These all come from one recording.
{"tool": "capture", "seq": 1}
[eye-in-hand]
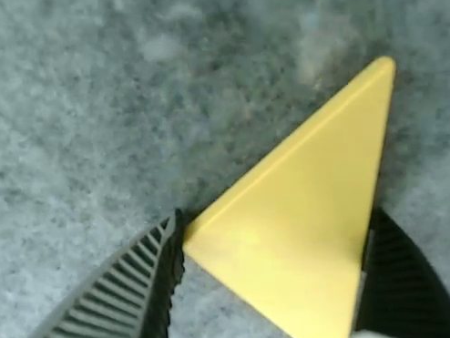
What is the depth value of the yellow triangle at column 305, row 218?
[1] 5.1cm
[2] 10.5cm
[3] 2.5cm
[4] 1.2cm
[2]
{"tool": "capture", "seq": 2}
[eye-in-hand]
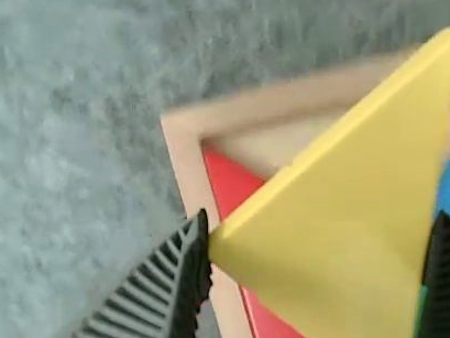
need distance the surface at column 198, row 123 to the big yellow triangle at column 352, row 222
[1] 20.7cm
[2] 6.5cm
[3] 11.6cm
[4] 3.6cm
[2]
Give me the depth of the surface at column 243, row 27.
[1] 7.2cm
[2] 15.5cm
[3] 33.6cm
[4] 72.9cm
[2]
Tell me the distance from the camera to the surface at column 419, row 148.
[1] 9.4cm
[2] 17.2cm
[1]
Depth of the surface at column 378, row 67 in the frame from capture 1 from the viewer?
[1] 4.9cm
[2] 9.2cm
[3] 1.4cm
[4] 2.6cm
[2]
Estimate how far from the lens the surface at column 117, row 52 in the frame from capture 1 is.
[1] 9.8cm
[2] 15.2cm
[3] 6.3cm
[1]
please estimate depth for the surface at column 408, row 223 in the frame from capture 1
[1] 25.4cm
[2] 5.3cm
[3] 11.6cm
[3]
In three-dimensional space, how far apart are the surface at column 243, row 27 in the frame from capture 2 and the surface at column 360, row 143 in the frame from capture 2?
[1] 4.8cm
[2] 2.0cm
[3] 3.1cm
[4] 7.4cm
[4]
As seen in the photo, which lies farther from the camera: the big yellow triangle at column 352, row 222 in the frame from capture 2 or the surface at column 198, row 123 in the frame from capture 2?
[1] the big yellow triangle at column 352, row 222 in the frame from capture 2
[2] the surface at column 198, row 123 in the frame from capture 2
[2]
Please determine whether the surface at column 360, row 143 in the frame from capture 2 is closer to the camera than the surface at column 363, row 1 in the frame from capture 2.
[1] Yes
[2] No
[1]
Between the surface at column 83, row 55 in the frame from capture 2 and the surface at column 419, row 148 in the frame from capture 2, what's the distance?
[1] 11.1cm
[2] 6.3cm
[1]
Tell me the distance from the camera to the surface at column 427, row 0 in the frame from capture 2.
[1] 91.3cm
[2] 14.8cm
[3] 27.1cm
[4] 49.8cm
[2]
